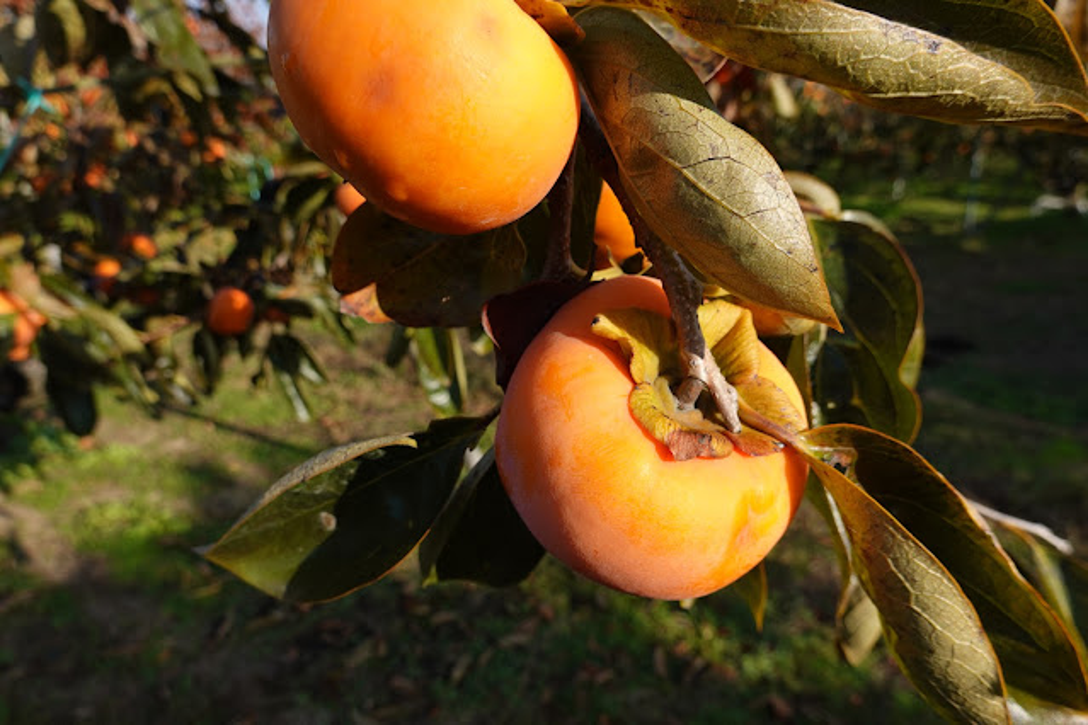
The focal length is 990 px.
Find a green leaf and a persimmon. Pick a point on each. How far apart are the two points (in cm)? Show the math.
Green leaf: pixel (695, 169), depth ~ 20.7 cm
Persimmon: pixel (629, 468), depth ~ 24.2 cm
Difference across the image ~ 6.7 cm
Depth difference = 24.2 - 20.7 = 3.5 cm
Straight-line distance = sqrt(difference across the image**2 + depth difference**2) = sqrt(6.7**2 + 3.5**2) = 7.6 cm
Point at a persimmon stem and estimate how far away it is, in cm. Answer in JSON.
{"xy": [669, 281], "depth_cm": 24.2}
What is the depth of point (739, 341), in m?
0.266
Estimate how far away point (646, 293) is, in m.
0.269
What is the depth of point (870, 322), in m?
0.340
